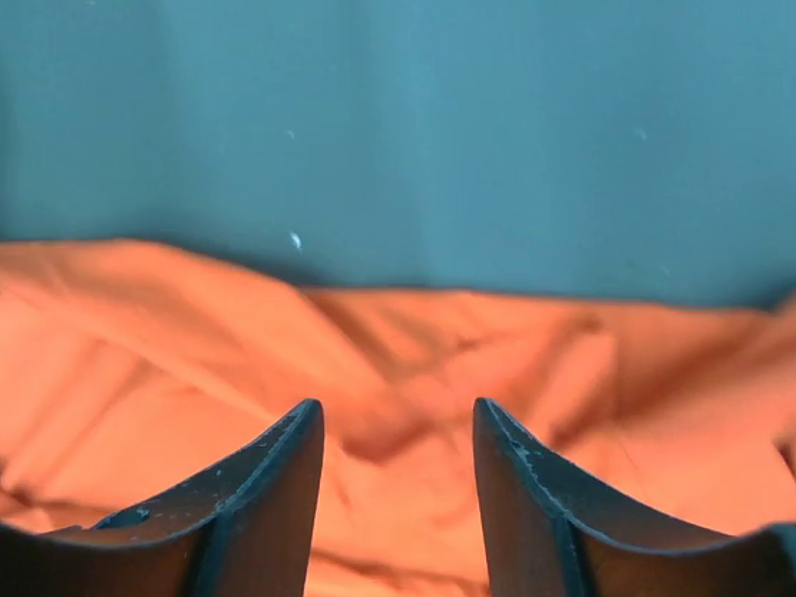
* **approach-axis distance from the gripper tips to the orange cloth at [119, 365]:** 4in.
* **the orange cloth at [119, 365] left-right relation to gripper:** Left.
